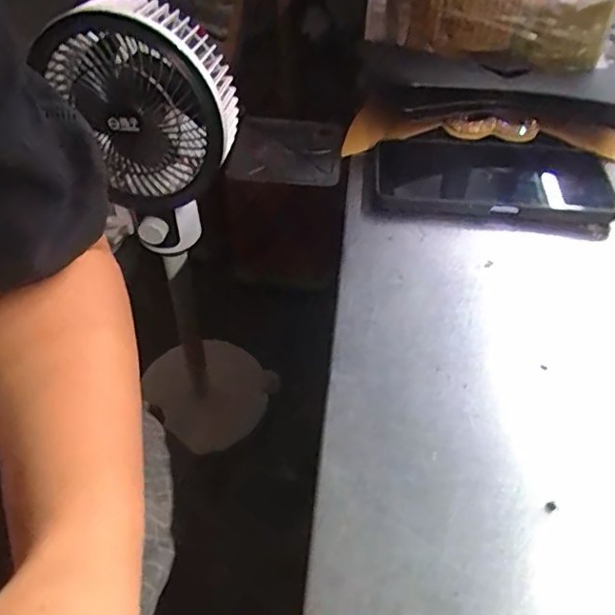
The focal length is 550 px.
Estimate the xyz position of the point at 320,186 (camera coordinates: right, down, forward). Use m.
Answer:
(0.027, -0.262, 1.175)

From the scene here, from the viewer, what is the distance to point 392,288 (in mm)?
338

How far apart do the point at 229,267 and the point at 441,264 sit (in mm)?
970

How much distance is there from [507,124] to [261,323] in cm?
93.1

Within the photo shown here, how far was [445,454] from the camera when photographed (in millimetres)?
265

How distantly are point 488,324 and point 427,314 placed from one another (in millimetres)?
34

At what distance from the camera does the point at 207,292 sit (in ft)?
4.369

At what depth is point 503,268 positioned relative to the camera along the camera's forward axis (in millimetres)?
346

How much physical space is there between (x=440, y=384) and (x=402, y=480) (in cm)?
6.0

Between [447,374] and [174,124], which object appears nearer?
[447,374]

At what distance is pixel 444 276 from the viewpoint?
34.2 centimetres

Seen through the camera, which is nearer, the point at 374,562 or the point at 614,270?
the point at 374,562

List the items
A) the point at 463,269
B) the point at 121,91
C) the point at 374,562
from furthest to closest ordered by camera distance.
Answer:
the point at 121,91 → the point at 463,269 → the point at 374,562

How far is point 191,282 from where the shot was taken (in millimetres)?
1325

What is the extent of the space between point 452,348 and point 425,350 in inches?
0.59

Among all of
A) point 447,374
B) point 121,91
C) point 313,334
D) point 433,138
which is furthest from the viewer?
point 313,334

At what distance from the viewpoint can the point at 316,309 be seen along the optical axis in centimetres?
121.4

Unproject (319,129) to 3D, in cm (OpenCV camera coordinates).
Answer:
(2.5, -39.2, 120.3)

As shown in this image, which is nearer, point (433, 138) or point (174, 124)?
point (433, 138)

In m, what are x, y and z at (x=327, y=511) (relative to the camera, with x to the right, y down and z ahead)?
(0.009, 0.091, 0.245)

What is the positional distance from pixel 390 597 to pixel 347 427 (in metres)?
0.076

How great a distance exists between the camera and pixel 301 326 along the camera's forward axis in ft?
4.121

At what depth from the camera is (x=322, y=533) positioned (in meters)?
0.239
